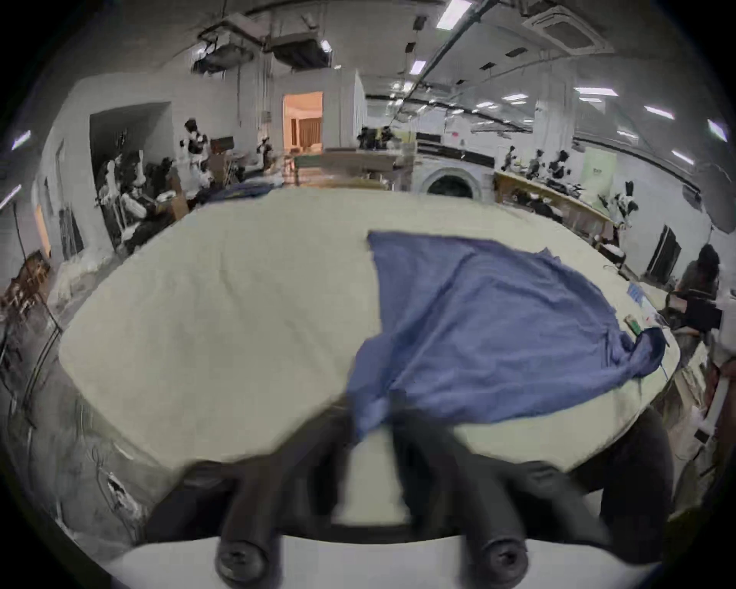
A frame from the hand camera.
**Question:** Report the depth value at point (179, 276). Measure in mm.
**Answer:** Depth: 331 millimetres.

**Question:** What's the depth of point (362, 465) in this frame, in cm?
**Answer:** That's 14.8 centimetres.

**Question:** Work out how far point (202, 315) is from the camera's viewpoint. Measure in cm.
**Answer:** Roughly 26.3 centimetres from the viewpoint.

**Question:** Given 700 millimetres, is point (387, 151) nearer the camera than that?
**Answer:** No

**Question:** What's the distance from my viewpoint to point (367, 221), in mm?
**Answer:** Its depth is about 572 millimetres.

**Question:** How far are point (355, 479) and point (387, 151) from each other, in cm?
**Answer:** 184.3 centimetres or so.

